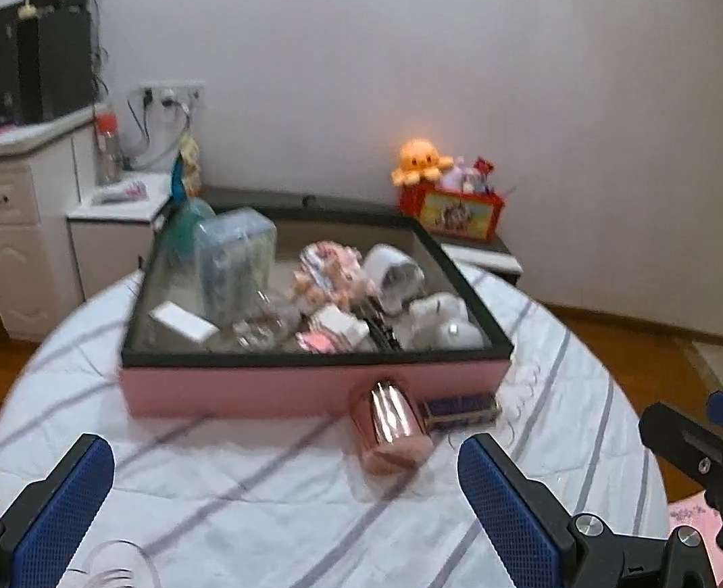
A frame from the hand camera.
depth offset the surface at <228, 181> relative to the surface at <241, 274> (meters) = 1.12
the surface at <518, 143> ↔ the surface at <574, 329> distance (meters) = 0.95
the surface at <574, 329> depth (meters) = 1.87
